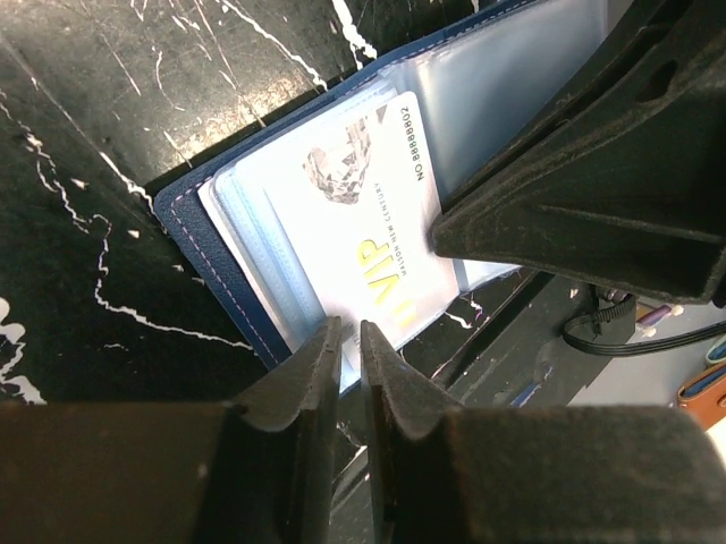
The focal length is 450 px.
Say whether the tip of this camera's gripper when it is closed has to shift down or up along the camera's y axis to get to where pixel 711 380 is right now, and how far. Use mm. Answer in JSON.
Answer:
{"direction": "down", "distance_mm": 97}

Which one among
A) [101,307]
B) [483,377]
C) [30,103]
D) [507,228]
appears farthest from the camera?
[483,377]

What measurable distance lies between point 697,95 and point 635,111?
1.1 cm

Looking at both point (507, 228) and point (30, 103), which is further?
point (507, 228)

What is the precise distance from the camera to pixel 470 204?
0.140m

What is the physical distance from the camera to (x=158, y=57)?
10.4 centimetres

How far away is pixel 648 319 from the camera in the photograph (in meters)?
0.354

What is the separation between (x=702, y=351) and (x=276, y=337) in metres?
0.535

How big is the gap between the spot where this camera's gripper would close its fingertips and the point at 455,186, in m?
0.063

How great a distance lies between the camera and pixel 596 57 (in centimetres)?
12.2

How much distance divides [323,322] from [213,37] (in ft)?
0.271

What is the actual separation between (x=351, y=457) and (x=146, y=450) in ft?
0.594

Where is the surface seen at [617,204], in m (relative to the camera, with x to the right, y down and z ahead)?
(0.073, -0.020, 0.123)

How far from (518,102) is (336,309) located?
0.321ft

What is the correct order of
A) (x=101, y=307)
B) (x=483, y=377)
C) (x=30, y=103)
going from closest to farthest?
1. (x=30, y=103)
2. (x=101, y=307)
3. (x=483, y=377)

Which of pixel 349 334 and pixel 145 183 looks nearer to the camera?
pixel 145 183

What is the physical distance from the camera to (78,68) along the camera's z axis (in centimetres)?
9.6

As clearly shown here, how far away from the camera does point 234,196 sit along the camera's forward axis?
116 millimetres

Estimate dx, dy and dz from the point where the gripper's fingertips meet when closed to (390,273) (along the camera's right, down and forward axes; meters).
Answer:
(0.014, -0.019, 0.005)

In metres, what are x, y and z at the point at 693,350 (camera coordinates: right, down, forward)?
(0.355, 0.079, 0.460)

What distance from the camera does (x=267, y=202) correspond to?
12.1cm

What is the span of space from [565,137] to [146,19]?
0.349 feet

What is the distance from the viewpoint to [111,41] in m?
0.098

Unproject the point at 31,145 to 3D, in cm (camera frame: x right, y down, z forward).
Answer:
(-7.1, -2.9, 9.6)

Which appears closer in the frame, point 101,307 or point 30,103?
point 30,103

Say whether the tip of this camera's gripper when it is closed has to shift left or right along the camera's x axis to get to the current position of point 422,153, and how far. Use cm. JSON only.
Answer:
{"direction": "right", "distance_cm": 2.4}

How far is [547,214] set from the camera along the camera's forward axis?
13.2 centimetres
